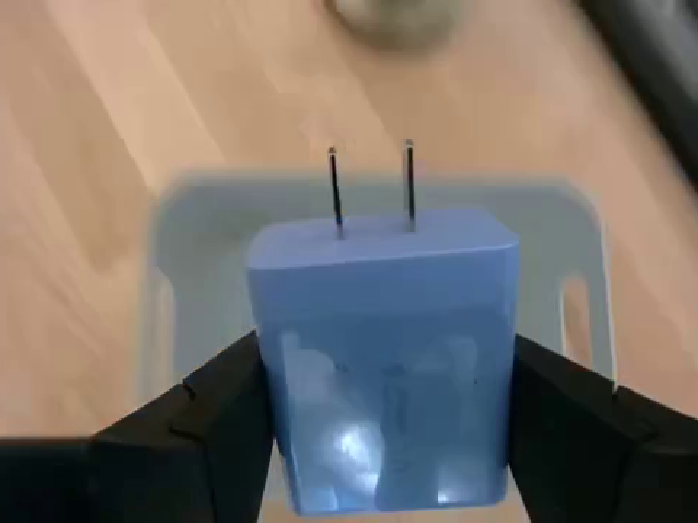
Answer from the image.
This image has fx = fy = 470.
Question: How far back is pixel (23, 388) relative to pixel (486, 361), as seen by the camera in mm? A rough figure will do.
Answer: 158

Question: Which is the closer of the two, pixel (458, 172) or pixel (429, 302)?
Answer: pixel (429, 302)

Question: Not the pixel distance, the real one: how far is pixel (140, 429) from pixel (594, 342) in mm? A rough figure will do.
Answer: 285

